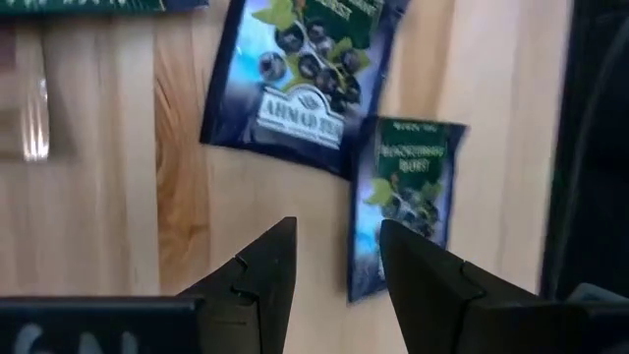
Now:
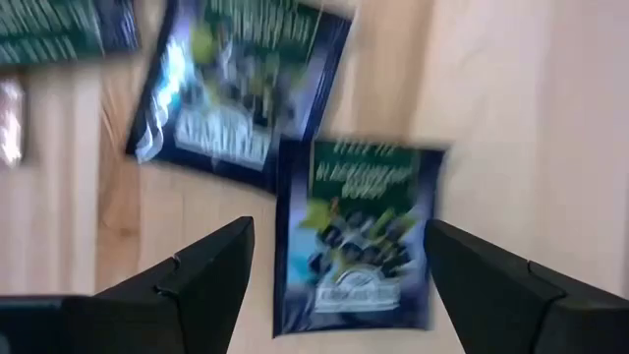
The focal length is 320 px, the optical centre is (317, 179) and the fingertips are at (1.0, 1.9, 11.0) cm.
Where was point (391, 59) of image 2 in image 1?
[427, 44]
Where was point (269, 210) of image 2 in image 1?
[342, 189]
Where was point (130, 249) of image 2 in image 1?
[199, 248]
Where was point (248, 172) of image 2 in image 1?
[328, 152]
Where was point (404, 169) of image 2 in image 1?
[439, 144]
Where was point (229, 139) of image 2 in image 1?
[309, 118]
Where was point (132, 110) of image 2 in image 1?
[202, 83]
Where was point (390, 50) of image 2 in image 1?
[426, 36]
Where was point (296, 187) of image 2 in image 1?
[366, 164]
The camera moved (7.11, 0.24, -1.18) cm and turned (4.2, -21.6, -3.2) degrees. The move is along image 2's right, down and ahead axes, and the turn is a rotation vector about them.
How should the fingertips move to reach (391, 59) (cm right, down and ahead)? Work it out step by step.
Same point in image 1: (427, 44)
Lens distortion: small
With the camera's turn undone = (427, 44) rotated by (-4.2, 21.6, 3.2) degrees = (593, 53)
Parallax in x = 593 - 391 = 202 px
Pixels from centre = 593 - 317 = 276 px
Depth = (focal length * move right - pixels from centre * move ahead) / parallax = (320 * 7.11 - 276 * (-1.18)) / 202 = (2275.2 - (-325.68)) / 202 = 2600.88 / 202 = 12.9 cm
Right of the camera = (x - centre x) * depth / focal length = (391 - 317) * 12.9 / 320 = 3.0 cm
Down from the camera = (y - centre y) * depth / focal length = (59 - 179) * 12.9 / 320 = -4.8 cm
From the fingertips = (right, down, depth) - fingertips = (3.0, -4.8, 12.9) - (1.0, 1.9, 11.0) = (2.0, -6.7, 1.9) cm
If I closed now, would that point be between the fingertips? no
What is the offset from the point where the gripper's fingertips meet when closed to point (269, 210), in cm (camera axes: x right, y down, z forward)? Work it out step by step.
Same point in image 1: (342, 189)
Lens distortion: small
With the camera's turn undone = (342, 189) rotated by (-4.2, 21.6, 3.2) degrees = (473, 220)
Parallax in x = 473 - 269 = 204 px
Pixels from centre = 473 - 317 = 156 px
Depth = (focal length * move right - pixels from centre * move ahead) / parallax = (320 * 7.11 - 156 * (-1.18)) / 204 = (2275.2 - (-184.08)) / 204 = 2459.28 / 204 = 12.1 cm
Right of the camera = (x - centre x) * depth / focal length = (269 - 317) * 12.1 / 320 = -1.8 cm
Down from the camera = (y - centre y) * depth / focal length = (210 - 179) * 12.1 / 320 = 1.2 cm
From the fingertips = (right, down, depth) - fingertips = (-1.8, 1.2, 12.1) - (1.0, 1.9, 11.0) = (-2.8, -0.7, 1.1) cm
If I closed now, would that point be between the fingertips? maybe
